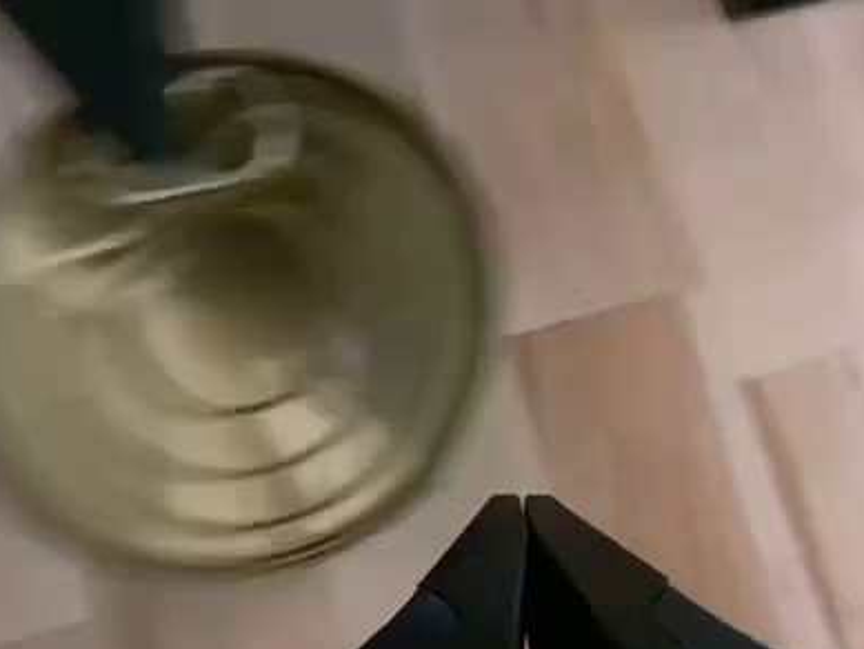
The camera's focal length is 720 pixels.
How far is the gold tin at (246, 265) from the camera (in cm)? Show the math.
Physical size ≈ 10.4 cm
Opposite edges: (111, 554), (337, 74)
Apparent size = √((337 - 111)² + (554 - 74)²) = 531 px
Distance from the camera = focal length × physical size / apparent size = 720 × 10.4 / 531 = 14.1 cm
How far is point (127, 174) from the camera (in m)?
0.137
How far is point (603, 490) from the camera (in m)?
0.141
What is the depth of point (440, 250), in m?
0.147
